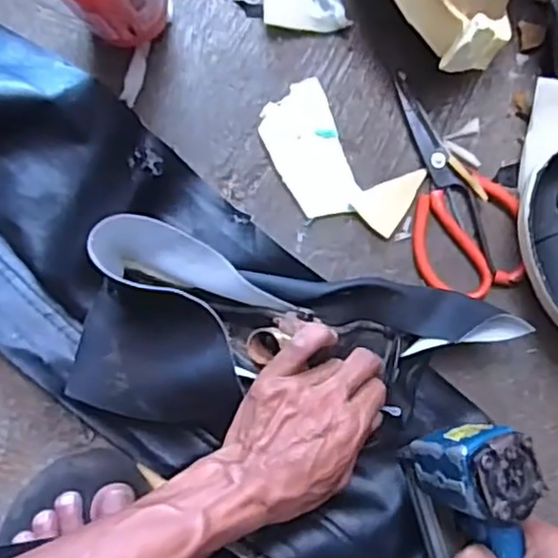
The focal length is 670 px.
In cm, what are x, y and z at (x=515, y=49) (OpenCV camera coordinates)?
(20.2, -19.5, 54.4)

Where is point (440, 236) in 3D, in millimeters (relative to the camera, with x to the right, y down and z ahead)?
(137, -36, 546)

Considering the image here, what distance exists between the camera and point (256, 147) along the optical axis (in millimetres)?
556

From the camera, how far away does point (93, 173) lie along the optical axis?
0.549 metres

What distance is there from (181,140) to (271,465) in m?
0.268

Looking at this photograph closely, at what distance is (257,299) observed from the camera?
1.624 feet

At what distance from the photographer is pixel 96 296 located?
547 millimetres

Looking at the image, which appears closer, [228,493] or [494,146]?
[228,493]

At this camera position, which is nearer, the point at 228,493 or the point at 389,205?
the point at 228,493

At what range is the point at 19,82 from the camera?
543 millimetres

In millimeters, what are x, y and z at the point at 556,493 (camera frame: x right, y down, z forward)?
(242, 187, 551)

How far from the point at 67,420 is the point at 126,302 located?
0.117 m

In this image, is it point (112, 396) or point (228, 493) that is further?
point (112, 396)

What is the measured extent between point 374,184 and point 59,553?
1.128ft

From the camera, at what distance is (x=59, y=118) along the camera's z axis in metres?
0.552

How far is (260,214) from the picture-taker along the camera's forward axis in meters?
0.558

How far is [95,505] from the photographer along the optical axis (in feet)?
1.768

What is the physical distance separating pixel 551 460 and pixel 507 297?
14.8 cm

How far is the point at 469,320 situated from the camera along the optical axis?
0.509 metres

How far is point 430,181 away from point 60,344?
0.323 m

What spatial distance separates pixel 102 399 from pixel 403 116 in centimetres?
32.1
